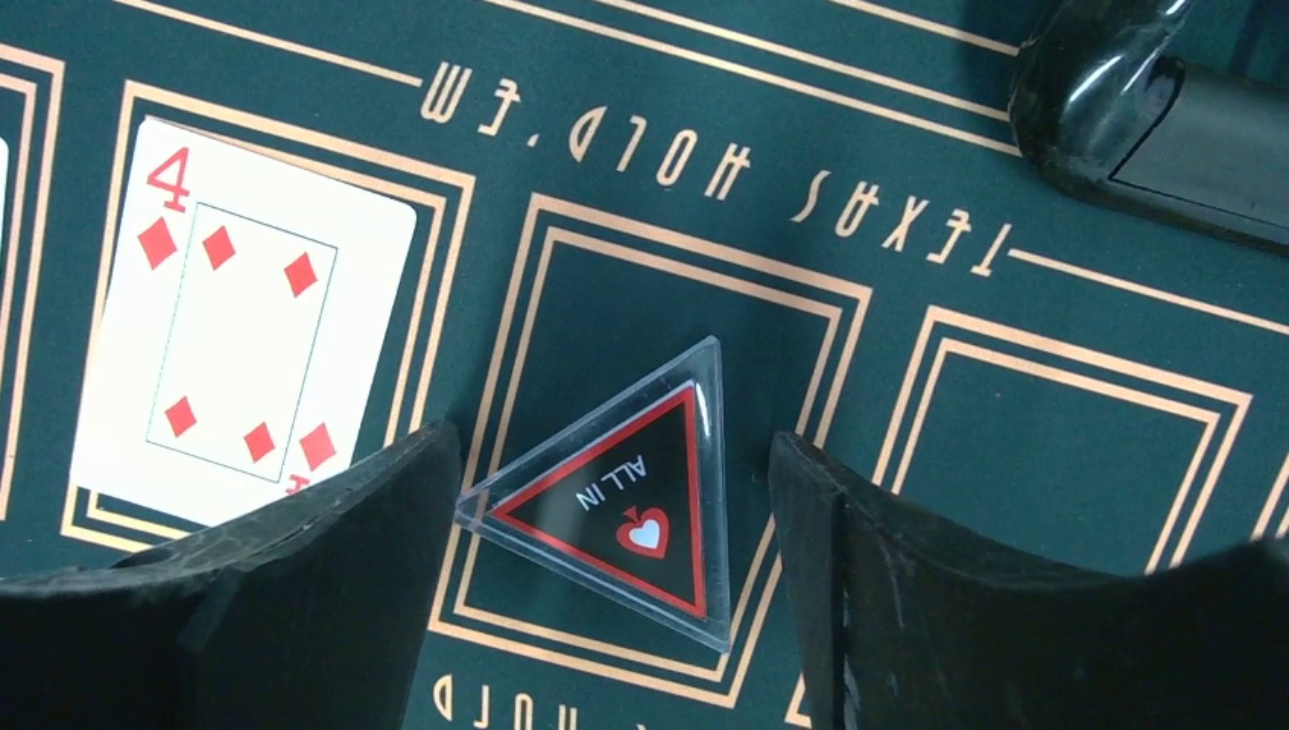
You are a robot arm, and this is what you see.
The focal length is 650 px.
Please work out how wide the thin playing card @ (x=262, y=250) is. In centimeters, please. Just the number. 6.3
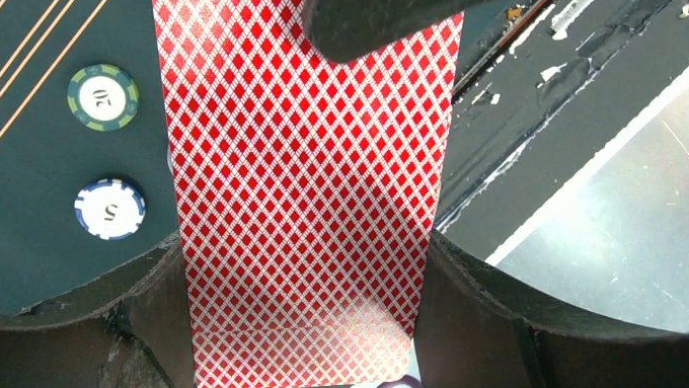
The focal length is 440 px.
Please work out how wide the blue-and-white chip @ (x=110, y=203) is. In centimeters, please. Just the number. 4.2
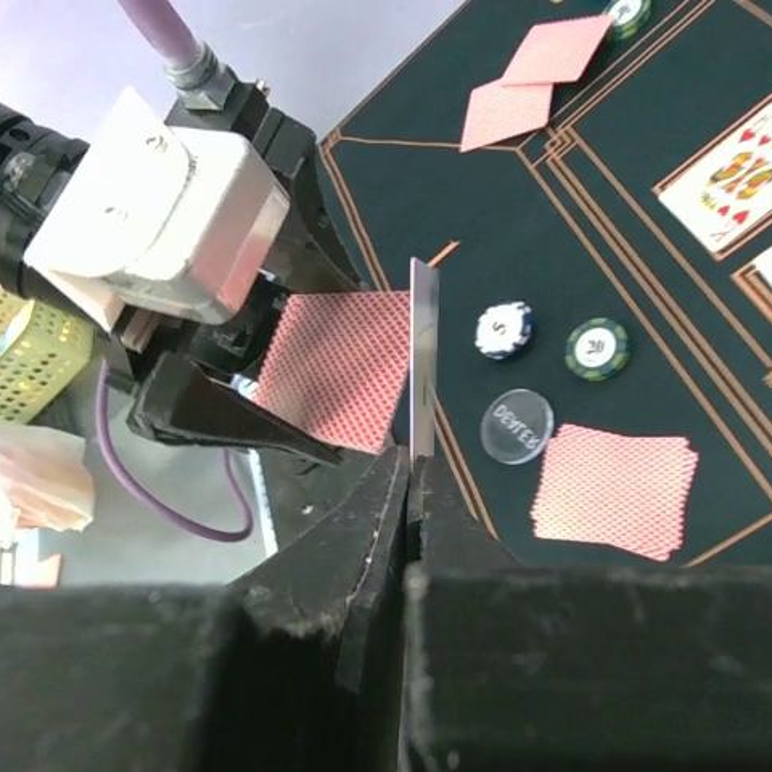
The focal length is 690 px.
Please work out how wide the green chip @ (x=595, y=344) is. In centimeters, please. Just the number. 4.0
